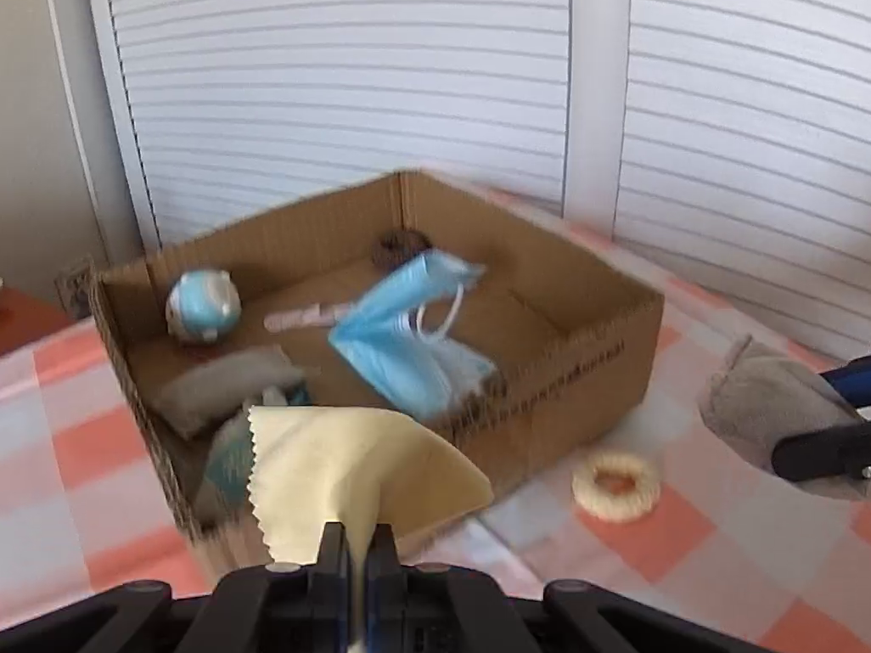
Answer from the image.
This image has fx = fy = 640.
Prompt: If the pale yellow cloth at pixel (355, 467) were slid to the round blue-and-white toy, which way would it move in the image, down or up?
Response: Up.

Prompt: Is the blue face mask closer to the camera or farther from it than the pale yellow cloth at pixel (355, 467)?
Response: Farther.

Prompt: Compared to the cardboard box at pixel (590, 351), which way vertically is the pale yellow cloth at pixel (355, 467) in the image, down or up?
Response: Down.

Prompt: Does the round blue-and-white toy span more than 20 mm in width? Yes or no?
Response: Yes.

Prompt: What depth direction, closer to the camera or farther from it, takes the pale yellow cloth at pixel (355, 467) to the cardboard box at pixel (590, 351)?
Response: Farther.

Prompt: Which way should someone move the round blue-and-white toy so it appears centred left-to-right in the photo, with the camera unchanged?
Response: Right.

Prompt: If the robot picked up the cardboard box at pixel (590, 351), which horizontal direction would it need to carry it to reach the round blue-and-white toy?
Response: Left.

